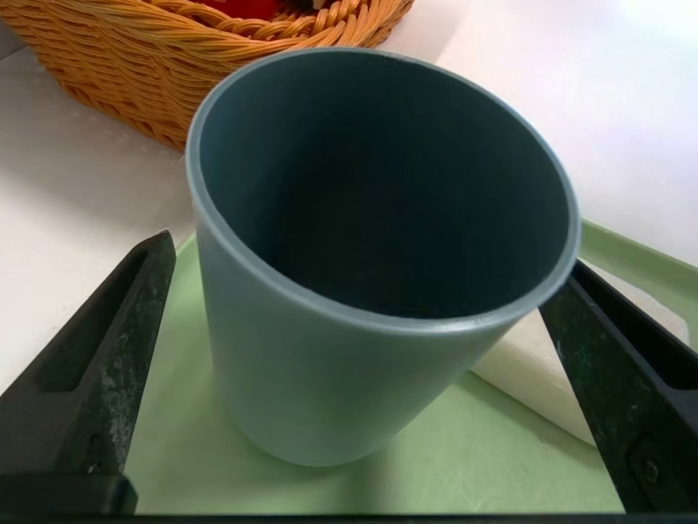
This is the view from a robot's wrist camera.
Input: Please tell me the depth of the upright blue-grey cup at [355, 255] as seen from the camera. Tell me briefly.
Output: The camera is 14.4 centimetres from the upright blue-grey cup at [355, 255].
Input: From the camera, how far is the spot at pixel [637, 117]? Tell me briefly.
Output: 32.3 centimetres.
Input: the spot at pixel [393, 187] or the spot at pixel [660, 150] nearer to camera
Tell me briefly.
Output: I'd say the spot at pixel [393, 187].
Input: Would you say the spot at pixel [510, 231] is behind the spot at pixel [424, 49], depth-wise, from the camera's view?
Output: No.
